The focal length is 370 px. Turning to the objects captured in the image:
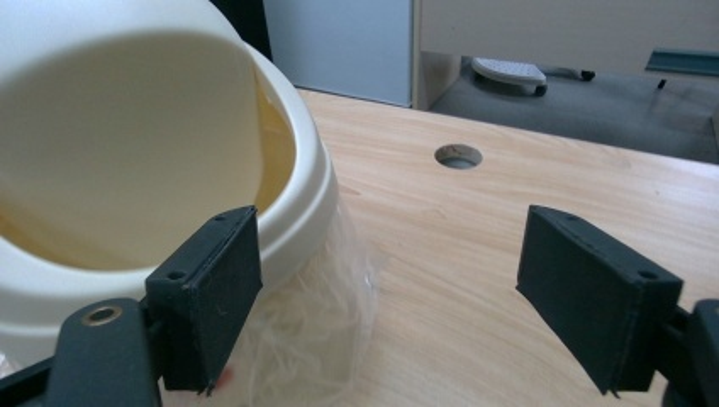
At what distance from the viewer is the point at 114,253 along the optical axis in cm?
12.8

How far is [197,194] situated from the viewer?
0.14 meters

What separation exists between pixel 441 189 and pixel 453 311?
0.13 meters

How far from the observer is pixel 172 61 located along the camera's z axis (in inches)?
4.60

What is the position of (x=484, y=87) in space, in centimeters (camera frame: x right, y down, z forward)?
(63.0, -58.2, 184.8)

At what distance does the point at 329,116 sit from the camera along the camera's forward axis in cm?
48.7

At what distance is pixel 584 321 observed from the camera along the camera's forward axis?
0.250 feet

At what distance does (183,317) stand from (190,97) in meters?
0.09

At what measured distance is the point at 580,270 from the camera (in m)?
0.08

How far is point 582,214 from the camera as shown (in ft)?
1.02

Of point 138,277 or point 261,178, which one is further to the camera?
point 261,178

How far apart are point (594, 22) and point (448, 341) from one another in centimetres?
130.1

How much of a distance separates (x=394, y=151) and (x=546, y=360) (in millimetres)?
252

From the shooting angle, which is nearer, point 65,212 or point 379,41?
point 65,212

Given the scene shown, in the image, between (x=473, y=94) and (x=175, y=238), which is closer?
(x=175, y=238)

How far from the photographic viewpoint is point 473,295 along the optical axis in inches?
9.99

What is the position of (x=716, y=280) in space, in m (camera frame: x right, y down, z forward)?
(0.244, 0.053, 0.250)

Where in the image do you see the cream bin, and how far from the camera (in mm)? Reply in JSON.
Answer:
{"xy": [314, 199], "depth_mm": 127}
